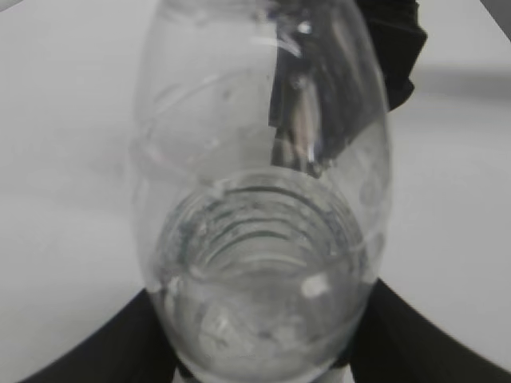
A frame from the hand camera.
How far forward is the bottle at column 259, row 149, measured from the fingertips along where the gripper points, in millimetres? 160 millimetres.
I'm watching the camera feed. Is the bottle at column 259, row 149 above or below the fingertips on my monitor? Above.
